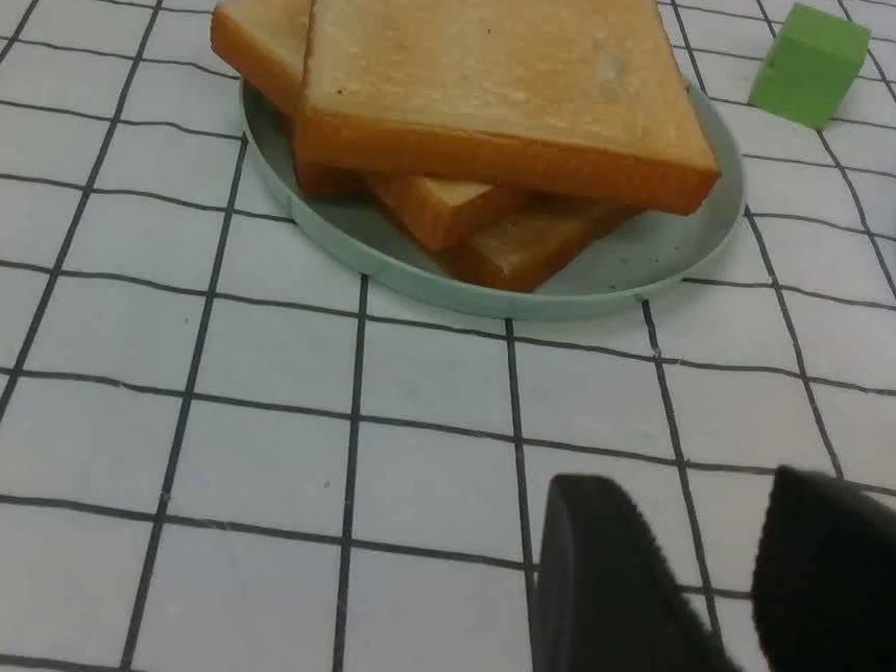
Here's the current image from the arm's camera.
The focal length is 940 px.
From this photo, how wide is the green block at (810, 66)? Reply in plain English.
It's about 3.6 centimeters across.

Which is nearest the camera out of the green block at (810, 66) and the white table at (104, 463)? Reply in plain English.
The white table, by the look of it.

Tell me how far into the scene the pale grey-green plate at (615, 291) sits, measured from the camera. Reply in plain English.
It's roughly 30.1 centimeters from the lens.

